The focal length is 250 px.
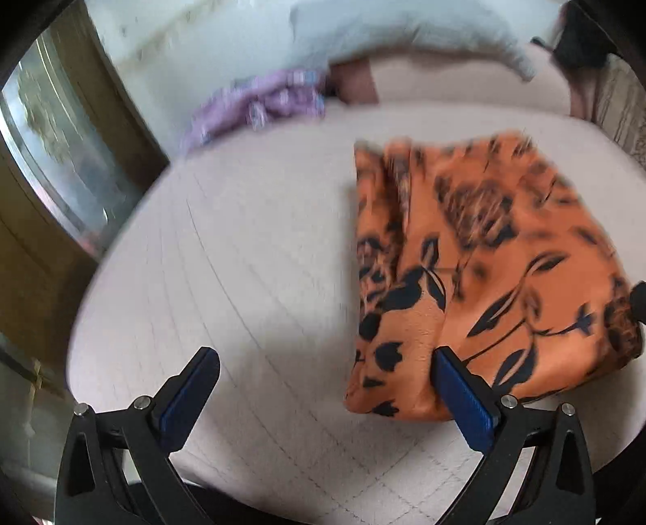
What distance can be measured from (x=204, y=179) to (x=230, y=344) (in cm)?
41.0

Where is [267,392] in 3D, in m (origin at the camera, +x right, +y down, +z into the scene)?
(-0.040, 0.093, 0.159)

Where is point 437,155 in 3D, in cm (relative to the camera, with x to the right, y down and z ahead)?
(10.7, -10.2, 20.3)

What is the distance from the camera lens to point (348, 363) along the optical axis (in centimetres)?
16.0

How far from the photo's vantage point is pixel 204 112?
768 millimetres

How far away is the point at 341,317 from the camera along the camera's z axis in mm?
185

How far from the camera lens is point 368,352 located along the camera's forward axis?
0.106 metres

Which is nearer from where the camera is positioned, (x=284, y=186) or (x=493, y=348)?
(x=493, y=348)

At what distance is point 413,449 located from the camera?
112mm

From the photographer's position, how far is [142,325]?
23.7cm

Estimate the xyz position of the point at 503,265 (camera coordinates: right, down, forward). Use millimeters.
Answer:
(109, 0, 123)

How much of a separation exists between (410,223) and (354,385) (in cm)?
10.1

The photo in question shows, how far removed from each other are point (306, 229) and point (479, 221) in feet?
0.559

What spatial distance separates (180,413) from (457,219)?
0.608 feet

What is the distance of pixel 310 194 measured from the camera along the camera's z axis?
308 mm

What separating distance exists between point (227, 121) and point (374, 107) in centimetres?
36.6

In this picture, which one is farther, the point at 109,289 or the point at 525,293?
the point at 109,289

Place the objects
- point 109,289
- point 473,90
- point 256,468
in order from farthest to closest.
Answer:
1. point 473,90
2. point 109,289
3. point 256,468

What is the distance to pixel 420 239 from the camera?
138 mm

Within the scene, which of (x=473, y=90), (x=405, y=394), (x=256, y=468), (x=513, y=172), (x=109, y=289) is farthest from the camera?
(x=473, y=90)

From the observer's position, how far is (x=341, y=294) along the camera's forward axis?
0.199 meters

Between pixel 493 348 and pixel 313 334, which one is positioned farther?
pixel 313 334

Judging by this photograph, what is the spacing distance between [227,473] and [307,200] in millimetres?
294
